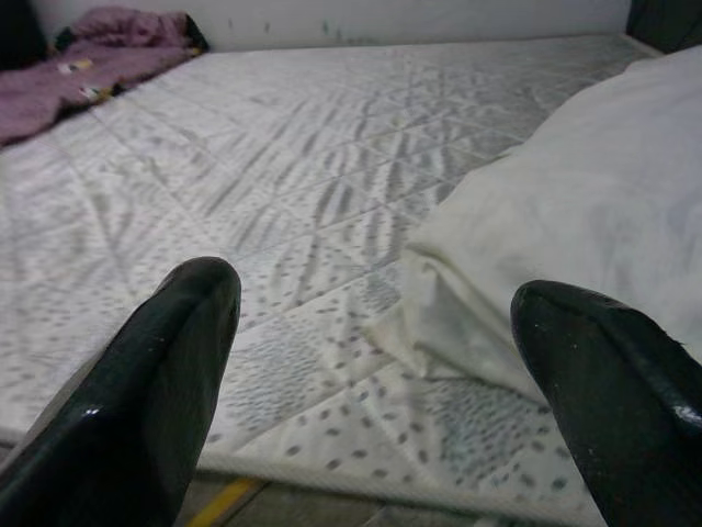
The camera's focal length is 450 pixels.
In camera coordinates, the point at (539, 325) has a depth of 3.6 inches.
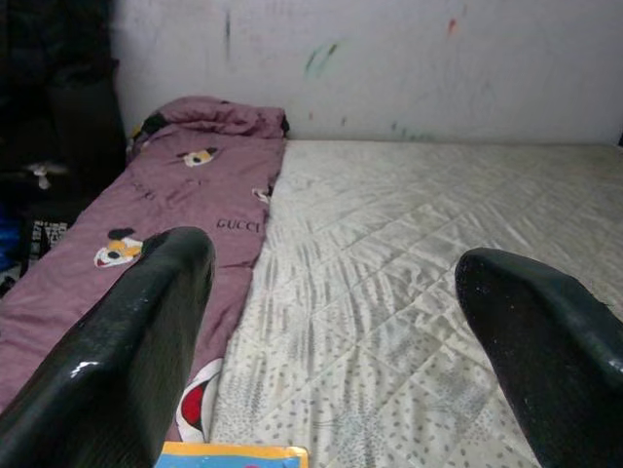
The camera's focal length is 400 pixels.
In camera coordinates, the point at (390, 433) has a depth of 18.7 inches.
